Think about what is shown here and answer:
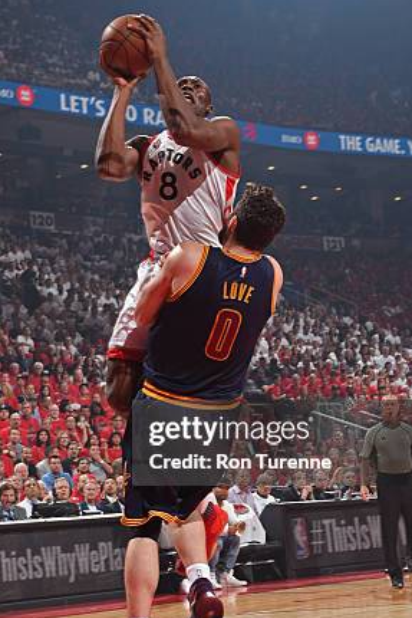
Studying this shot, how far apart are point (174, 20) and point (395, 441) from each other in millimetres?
22646

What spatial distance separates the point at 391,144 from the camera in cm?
2911

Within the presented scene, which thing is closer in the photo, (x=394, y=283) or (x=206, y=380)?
(x=206, y=380)

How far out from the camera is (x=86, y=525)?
398 inches

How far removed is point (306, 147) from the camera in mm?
27658

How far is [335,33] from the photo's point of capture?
33.1m

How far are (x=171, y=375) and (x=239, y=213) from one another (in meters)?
0.73

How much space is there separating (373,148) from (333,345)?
26.8 ft

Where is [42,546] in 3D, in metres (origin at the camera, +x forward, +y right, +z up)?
(9.77, -1.42, -2.06)

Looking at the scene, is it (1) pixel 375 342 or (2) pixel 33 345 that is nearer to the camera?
(2) pixel 33 345

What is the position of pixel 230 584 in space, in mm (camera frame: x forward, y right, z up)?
(11018, 238, -2688)

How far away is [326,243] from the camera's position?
29017 millimetres

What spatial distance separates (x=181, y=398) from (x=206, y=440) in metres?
0.21

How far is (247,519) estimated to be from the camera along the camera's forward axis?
1143 centimetres

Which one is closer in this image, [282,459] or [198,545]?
[198,545]

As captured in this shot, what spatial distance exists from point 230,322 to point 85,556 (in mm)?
6019

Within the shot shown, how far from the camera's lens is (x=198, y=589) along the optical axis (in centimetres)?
442

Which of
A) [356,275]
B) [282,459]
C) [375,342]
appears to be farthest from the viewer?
[356,275]

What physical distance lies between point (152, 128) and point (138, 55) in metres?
21.3

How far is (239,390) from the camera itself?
15.9 ft

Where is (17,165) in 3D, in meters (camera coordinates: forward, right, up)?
(25.78, -4.33, 3.29)

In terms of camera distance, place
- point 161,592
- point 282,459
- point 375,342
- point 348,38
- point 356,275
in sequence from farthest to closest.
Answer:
point 348,38 → point 356,275 → point 375,342 → point 282,459 → point 161,592

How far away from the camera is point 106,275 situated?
22.8m
